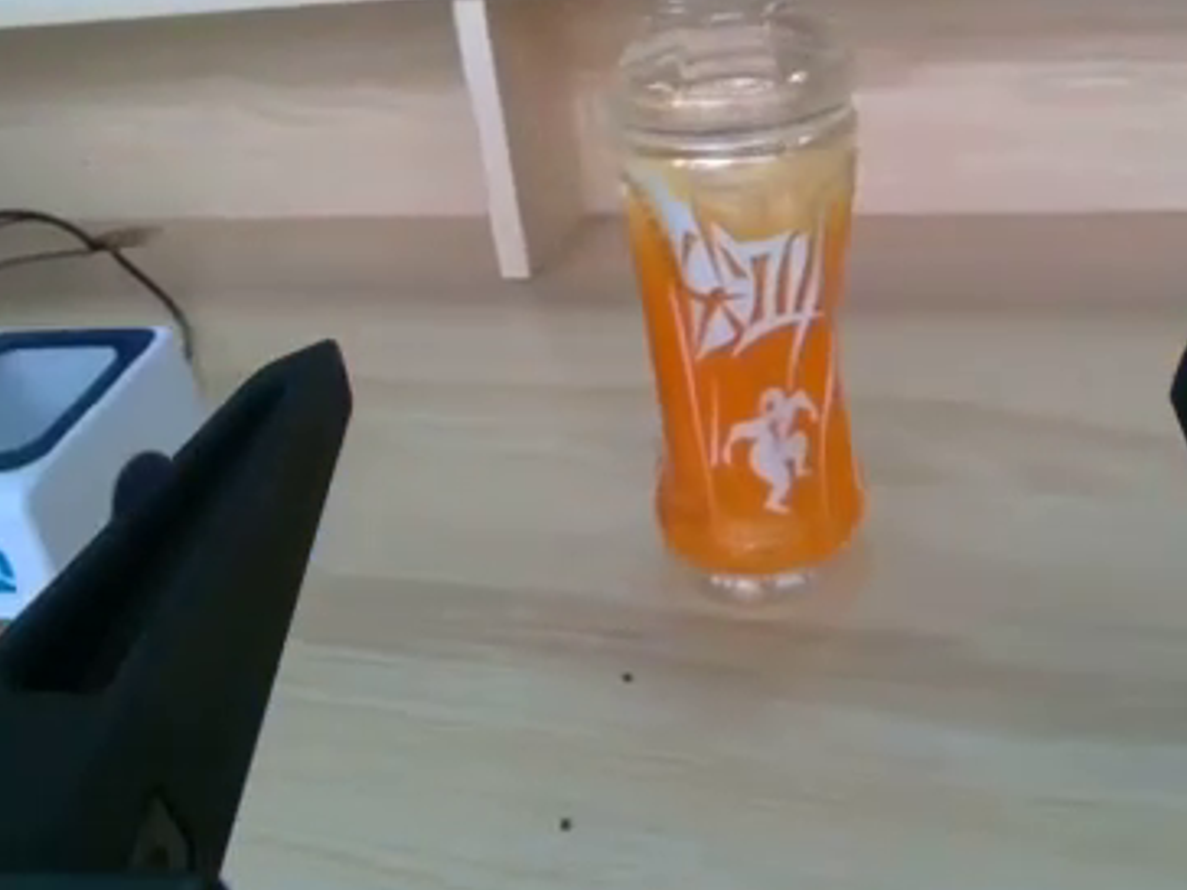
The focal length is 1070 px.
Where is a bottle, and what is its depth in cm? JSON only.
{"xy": [735, 76], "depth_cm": 25.8}
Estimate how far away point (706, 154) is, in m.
0.27
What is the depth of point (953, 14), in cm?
53.5
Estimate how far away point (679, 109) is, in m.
0.26
